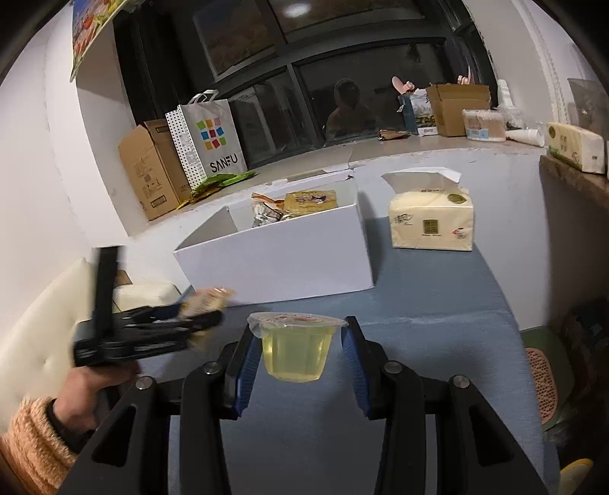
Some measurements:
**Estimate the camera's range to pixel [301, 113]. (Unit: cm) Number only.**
88.2

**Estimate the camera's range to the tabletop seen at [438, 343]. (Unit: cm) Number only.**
19.9

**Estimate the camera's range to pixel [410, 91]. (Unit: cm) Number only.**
52.2

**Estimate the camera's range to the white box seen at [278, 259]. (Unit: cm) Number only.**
30.2

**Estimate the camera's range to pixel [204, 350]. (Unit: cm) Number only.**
29.9

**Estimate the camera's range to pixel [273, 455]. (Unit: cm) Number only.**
15.5

